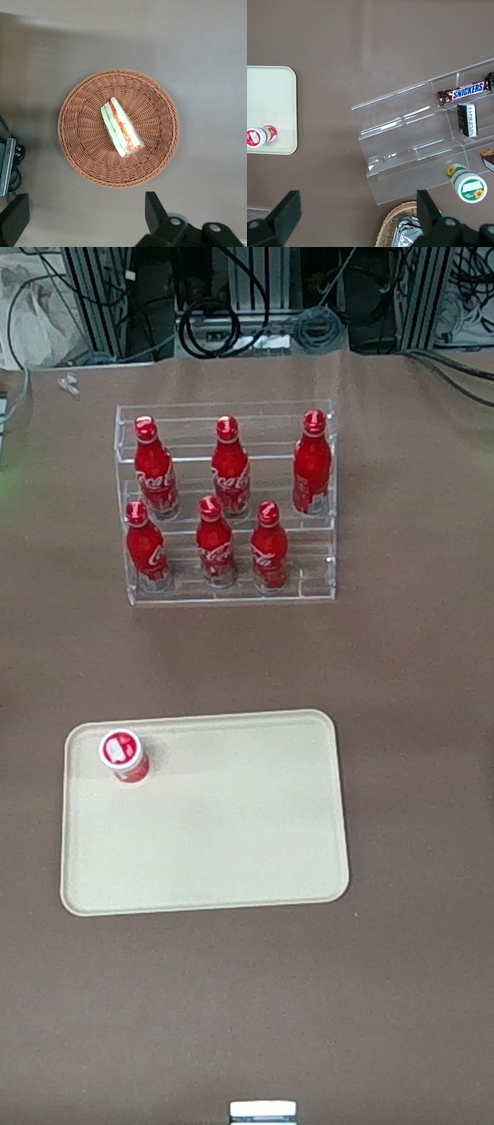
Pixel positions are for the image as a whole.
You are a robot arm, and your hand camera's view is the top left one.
From this photo, how wide is the round reddish-brown basket @ [79, 144]?
A. 29.2 centimetres B. 16.4 centimetres
Answer:
A
What's the camera's distance to the sandwich @ [121, 129]?
A. 25.0 centimetres B. 43.6 centimetres
Answer:
B
Depth to the round reddish-brown basket @ [79, 144], please.
A. 26.0 centimetres B. 53.1 centimetres C. 12.8 centimetres D. 6.3 centimetres
Answer:
B
